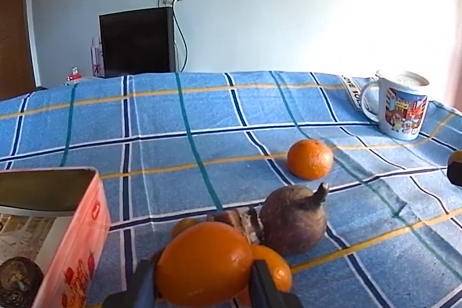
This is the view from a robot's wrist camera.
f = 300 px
**Question:** Is the orange at (203, 265) too big across to fit between gripper fingers set to 81 mm?
**Answer:** Nope.

**Question:** Across the image, toward the open tin at (73, 230), which way does the orange at (203, 265) need to go? Left or right?
**Answer:** Left.

**Question:** Is the open tin at (73, 230) positioned nearer to the camera than the orange at (203, 265), or farther away from it? Answer with closer or farther.
**Answer:** Farther.

